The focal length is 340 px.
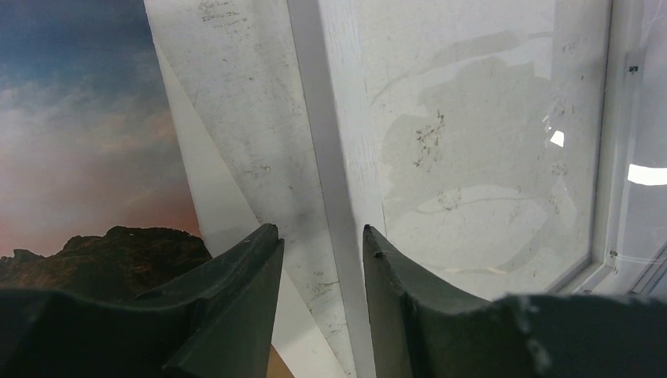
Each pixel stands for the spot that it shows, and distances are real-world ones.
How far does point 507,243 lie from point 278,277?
0.726ft

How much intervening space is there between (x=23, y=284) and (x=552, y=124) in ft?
1.159

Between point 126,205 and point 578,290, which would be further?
point 578,290

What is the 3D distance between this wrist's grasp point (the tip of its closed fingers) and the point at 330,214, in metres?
0.031

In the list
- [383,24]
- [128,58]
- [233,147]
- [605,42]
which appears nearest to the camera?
[128,58]

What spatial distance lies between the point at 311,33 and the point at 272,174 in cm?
6.4

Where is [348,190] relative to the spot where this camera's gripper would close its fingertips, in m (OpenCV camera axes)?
(0.014, -0.018, 0.021)

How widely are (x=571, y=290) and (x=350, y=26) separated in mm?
369

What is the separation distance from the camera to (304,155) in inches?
6.54

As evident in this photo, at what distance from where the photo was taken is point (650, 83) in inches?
15.23

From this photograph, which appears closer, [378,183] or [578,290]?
[378,183]

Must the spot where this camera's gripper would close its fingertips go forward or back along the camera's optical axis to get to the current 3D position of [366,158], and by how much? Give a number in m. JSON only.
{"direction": "forward", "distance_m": 0.025}

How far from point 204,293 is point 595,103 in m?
0.395

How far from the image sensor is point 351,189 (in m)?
0.170

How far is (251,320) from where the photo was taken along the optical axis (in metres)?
0.097

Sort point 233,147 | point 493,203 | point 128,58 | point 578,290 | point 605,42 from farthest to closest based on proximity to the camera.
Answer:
1. point 578,290
2. point 605,42
3. point 493,203
4. point 233,147
5. point 128,58

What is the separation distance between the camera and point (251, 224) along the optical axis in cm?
15.6

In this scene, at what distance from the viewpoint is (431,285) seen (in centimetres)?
8.2

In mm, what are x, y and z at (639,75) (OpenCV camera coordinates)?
(296, -113, 323)

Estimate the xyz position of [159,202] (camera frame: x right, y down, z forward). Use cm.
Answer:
(-6.8, 0.4, 13.3)

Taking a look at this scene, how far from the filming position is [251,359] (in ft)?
0.321

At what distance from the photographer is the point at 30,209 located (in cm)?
11.2

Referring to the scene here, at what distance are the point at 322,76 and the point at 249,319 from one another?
0.338ft

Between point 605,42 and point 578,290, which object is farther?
point 578,290

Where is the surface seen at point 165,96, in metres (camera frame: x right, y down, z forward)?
(-0.063, -0.037, 0.128)

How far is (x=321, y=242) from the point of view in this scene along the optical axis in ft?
0.595

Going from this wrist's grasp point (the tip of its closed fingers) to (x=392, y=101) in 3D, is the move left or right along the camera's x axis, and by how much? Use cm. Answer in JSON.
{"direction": "right", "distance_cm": 3.9}
